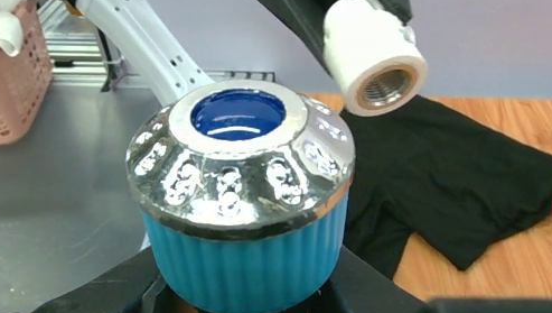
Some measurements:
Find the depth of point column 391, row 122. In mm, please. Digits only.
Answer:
747
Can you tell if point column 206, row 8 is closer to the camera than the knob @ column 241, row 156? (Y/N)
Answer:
N.
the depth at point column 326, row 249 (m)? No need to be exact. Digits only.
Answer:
0.08
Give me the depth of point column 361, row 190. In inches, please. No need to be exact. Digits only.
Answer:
25
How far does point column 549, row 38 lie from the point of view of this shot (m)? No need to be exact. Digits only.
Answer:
0.80
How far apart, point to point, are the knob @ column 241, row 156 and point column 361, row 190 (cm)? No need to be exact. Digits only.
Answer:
59
